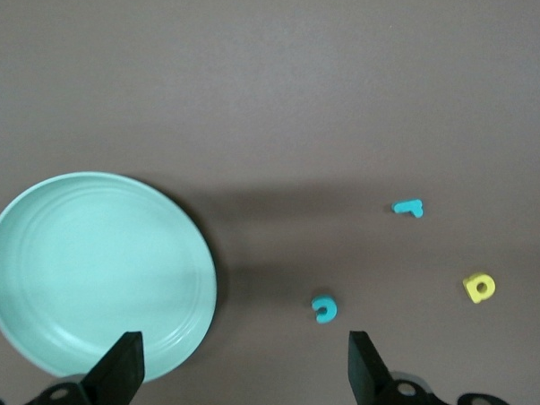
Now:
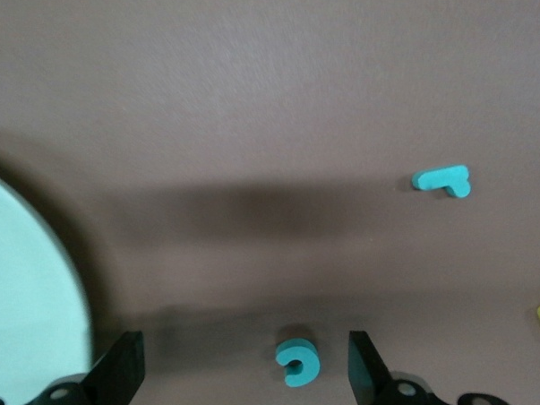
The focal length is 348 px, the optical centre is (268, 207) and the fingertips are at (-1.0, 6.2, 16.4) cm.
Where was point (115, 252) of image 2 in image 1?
[215, 226]
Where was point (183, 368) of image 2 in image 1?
[257, 305]
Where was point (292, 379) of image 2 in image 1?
[320, 318]
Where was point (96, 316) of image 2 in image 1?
[216, 266]
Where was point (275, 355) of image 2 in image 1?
[312, 303]
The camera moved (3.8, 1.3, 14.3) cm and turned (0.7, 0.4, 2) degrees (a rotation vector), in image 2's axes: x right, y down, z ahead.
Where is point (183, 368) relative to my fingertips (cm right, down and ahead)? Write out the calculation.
Match in image 1: (257, 305)
Lens distortion: small
With the camera's turn undone = (257, 305) rotated by (-0.7, -0.4, -2) degrees = (258, 310)
Shift in x = 258 - 183 = 75 px
Pixels from centre = 258 - 268 = -10 px
Depth = (focal length · move right - pixels from centre · move ahead) / shift = (348 · 3.8 - (-10) · 14.3) / 75 = (1322.4 - (-143)) / 75 = 1465.4 / 75 = 19.5 cm
Right of the camera = (x - centre x) · depth / focal length = (183 - 268) · 19.5 / 348 = -4.8 cm
Down from the camera = (y - centre y) · depth / focal length = (368 - 207) · 19.5 / 348 = 9.0 cm
From the fingertips = (right, down, depth) - fingertips = (-4.8, 9.0, 19.5) - (-1.0, 6.2, 16.4) = (-3.8, 2.8, 3.1) cm
Between the fingers? no
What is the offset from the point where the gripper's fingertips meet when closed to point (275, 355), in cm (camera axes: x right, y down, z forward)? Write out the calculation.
Match in image 1: (312, 303)
Lens distortion: small
With the camera's turn undone = (312, 303) rotated by (-0.7, -0.4, -2) degrees = (313, 306)
Shift in y = 306 - 355 = -49 px
Pixels from centre = 306 - 207 = 99 px
Depth = (focal length · move down - pixels from centre · move ahead) / shift = (348 · 1.3 - 99 · 14.3) / (-49) = (452.4 - 1415.7) / (-49) = -963.3 / (-49) = 19.7 cm
Right of the camera = (x - centre x) · depth / focal length = (275 - 268) · 19.7 / 348 = 0.4 cm
Down from the camera = (y - centre y) · depth / focal length = (355 - 207) · 19.7 / 348 = 8.4 cm
From the fingertips = (right, down, depth) - fingertips = (0.4, 8.4, 19.7) - (-1.0, 6.2, 16.4) = (1.4, 2.2, 3.3) cm
Between the fingers? no
